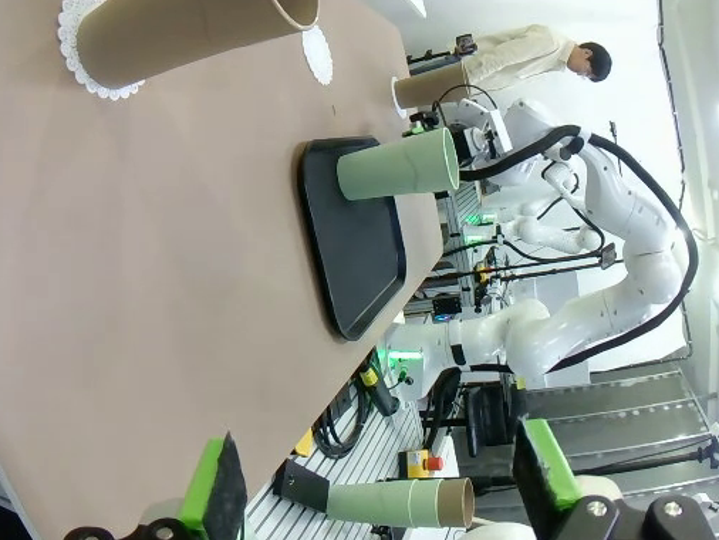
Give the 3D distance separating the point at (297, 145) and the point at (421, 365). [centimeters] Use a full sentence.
The distance of the point at (297, 145) from the point at (421, 365) is about 70.8 cm.

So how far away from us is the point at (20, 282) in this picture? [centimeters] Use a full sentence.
From the viewpoint of this photo, the point at (20, 282) is 25.3 cm away.

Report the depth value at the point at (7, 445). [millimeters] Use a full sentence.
In this image, the depth of the point at (7, 445) is roughly 227 mm.

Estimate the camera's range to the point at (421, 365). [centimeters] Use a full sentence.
The z-distance from the camera to the point at (421, 365) is 117.1 cm.

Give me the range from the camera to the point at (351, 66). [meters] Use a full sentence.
Seen from the camera, the point at (351, 66) lies at a depth of 0.827 m.

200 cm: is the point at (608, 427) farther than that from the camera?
Yes.

